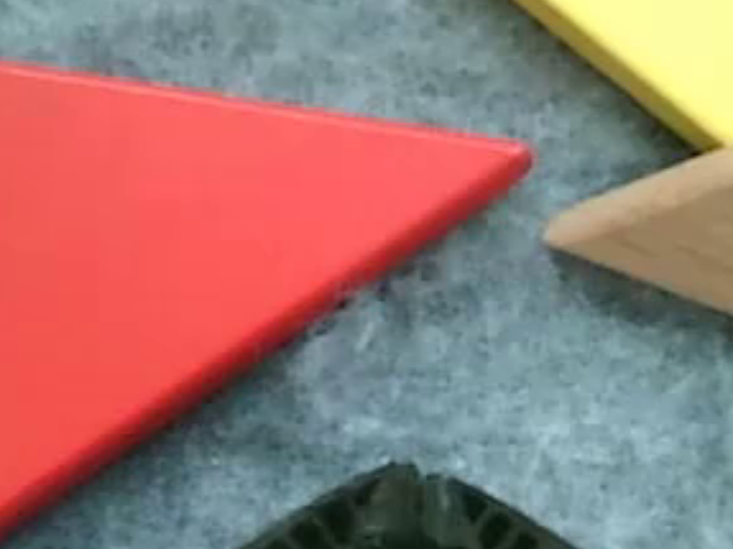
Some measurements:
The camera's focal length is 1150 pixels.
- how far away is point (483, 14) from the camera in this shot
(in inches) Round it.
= 6
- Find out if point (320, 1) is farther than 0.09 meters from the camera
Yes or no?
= yes
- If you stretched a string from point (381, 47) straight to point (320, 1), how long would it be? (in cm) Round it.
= 1
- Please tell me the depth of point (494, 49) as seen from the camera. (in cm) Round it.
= 14
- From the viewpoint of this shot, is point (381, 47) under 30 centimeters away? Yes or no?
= yes
